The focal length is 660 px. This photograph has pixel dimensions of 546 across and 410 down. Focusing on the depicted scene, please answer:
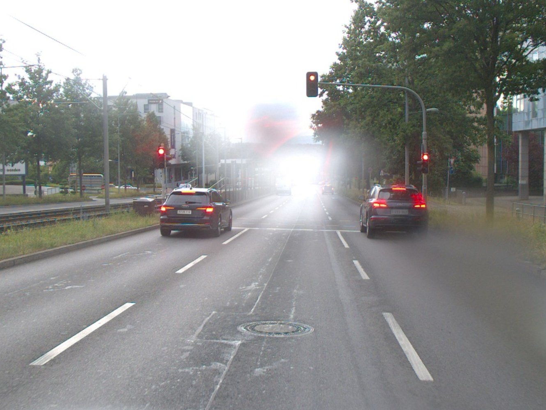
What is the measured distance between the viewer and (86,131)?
72.6 meters

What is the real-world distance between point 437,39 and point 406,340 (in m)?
15.6

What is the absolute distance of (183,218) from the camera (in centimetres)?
1922

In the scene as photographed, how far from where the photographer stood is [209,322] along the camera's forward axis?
7.52 m

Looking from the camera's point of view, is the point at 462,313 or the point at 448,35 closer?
the point at 462,313

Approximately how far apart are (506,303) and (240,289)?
148 inches

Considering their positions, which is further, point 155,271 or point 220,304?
point 155,271

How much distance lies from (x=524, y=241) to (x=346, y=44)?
2287 centimetres

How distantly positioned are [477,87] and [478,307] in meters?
14.1

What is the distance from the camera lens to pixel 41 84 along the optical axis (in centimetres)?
6276

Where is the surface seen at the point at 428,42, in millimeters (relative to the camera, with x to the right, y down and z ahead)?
(4836, -4815, 20527)

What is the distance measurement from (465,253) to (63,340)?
11.9 metres

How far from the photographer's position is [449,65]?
20038 millimetres

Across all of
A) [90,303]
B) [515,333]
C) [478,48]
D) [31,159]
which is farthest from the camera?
[31,159]

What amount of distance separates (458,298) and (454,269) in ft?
11.4

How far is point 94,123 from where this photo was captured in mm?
72265

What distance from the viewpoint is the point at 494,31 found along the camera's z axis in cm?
1994

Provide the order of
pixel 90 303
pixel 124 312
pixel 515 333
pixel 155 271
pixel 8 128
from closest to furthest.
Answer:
pixel 515 333 < pixel 124 312 < pixel 90 303 < pixel 155 271 < pixel 8 128

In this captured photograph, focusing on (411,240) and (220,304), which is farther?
(411,240)

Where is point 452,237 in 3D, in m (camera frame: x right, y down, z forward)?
(5.41, 0.91, 20.13)

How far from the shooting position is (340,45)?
128ft

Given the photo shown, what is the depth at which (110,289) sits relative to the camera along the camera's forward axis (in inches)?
378

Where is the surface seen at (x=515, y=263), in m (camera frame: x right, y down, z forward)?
(5.03, 1.15, 13.92)
